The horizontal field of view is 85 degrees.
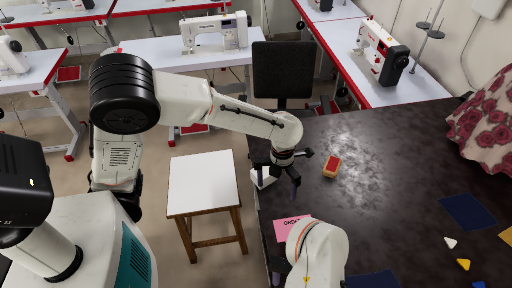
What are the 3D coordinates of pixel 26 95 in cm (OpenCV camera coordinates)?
(-263.3, -55.6, 318.7)

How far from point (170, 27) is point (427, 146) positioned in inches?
128.58

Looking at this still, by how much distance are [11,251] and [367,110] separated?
1.414 metres

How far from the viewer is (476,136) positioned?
1.098 meters

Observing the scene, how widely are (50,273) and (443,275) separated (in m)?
1.036

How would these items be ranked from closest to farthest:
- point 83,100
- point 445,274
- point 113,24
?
1. point 445,274
2. point 83,100
3. point 113,24

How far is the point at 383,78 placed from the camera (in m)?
1.722

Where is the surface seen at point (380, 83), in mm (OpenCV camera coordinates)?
(790, -384, 1763)

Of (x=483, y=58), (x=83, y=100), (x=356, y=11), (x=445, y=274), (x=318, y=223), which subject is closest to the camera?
(x=318, y=223)

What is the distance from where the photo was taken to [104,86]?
40.9 centimetres

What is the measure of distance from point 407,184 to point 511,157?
0.383 metres

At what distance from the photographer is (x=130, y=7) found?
2.878 metres

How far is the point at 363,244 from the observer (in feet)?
3.113

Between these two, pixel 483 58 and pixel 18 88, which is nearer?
pixel 483 58

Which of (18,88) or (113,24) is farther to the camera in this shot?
(113,24)

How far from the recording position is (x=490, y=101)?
1067 millimetres

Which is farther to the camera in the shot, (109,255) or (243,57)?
(243,57)

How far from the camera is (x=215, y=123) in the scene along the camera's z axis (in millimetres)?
534

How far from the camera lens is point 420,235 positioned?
3.158ft

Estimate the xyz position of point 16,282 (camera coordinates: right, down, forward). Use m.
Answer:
(-0.422, 0.244, 0.490)

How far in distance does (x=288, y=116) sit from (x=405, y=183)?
70.9 centimetres

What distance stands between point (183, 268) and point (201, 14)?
2.789m

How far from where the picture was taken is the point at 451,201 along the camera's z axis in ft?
3.434
